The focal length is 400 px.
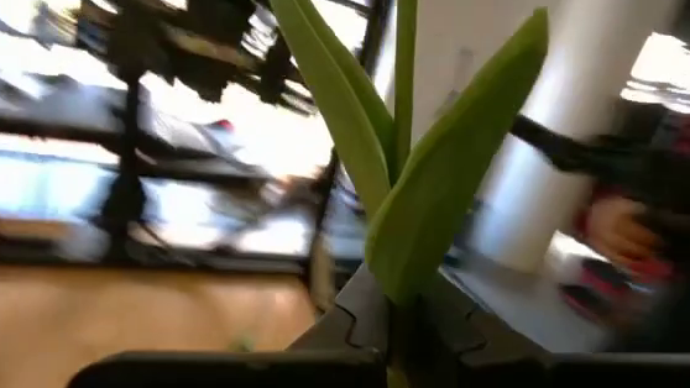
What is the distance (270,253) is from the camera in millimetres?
843

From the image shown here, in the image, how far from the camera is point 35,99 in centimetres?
75.4

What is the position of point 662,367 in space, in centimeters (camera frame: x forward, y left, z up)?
(3.4, -2.8, -1.5)

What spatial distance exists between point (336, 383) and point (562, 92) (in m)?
3.65

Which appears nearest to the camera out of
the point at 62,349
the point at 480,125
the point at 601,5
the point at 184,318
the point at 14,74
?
the point at 480,125

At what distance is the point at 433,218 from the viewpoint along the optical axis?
0.08 meters

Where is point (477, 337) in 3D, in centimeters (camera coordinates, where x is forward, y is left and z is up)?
(6.2, -2.1, -2.3)

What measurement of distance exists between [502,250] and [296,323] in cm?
344.0

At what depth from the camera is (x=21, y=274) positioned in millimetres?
648

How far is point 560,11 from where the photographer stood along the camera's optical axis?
301.2 cm

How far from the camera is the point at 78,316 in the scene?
59.6 centimetres

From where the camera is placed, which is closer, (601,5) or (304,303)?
(304,303)

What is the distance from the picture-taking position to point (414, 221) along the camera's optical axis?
8.2cm

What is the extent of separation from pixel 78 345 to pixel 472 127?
649 millimetres

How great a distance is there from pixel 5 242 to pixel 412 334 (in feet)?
2.83

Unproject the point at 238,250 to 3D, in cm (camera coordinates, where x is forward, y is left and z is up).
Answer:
(83.1, 22.0, -11.7)

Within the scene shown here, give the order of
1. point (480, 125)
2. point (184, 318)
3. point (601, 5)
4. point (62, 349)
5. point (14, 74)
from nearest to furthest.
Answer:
point (480, 125) → point (62, 349) → point (184, 318) → point (14, 74) → point (601, 5)

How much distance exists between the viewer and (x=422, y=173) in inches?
3.13

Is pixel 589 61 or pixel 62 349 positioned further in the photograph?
pixel 589 61

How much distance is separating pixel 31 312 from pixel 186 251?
0.840 feet

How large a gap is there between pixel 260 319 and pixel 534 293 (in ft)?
10.73

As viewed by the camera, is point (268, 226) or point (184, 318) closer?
point (184, 318)

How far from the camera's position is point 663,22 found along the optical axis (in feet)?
9.23
